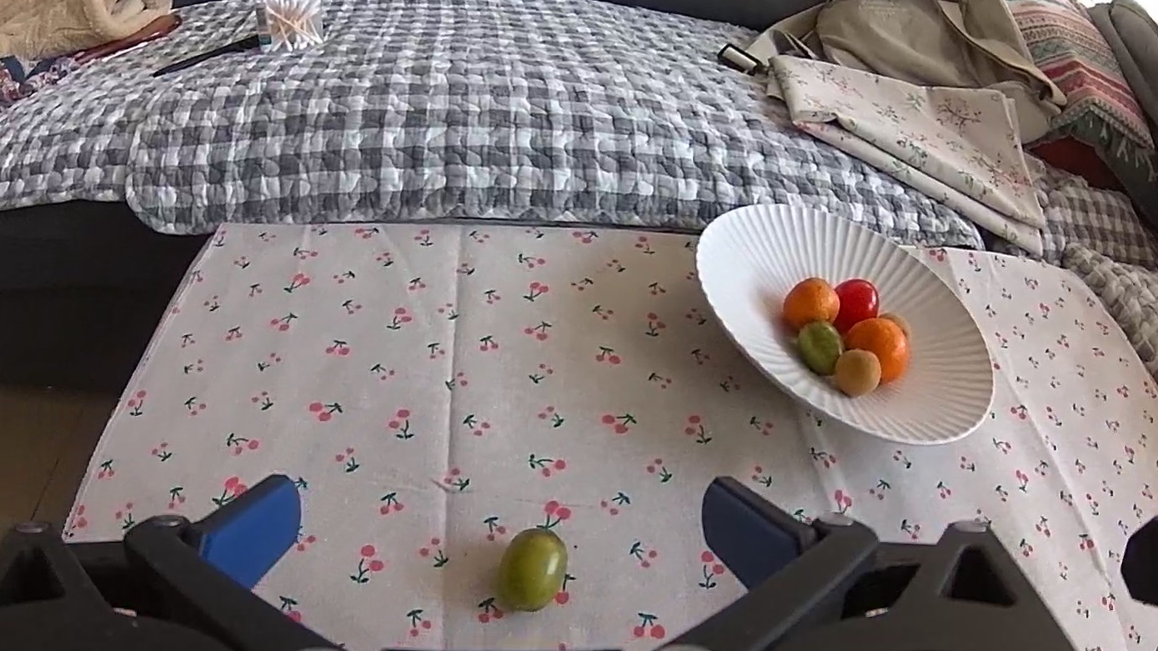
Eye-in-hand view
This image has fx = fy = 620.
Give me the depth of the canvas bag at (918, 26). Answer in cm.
61.0 cm.
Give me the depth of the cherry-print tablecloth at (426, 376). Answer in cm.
33.8 cm.
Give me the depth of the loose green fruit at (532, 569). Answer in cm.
23.7 cm.
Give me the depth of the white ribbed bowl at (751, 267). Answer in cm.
38.2 cm.
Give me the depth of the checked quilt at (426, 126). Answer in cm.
44.2 cm.
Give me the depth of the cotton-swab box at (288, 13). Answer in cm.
53.2 cm.
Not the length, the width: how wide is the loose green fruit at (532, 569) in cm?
2.7 cm.
